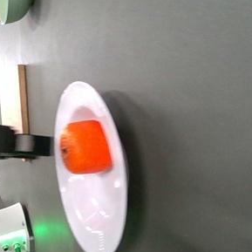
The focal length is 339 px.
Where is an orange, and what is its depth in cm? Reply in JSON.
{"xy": [86, 147], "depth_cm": 37.5}
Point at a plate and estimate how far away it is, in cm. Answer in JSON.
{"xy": [96, 205], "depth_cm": 44.1}
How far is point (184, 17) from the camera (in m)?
0.272
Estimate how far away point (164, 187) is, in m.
0.322
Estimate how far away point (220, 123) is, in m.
0.249
